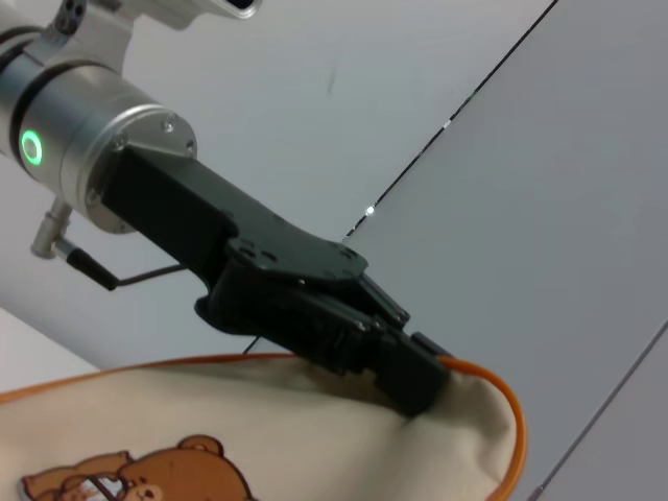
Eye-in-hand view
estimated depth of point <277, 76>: 67.6 cm
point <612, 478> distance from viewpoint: 61.3 cm
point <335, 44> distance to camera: 69.2 cm
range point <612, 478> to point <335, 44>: 52.4 cm
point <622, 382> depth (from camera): 63.0 cm
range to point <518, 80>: 77.0 cm
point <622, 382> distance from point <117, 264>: 52.9 cm
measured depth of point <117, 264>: 67.4 cm
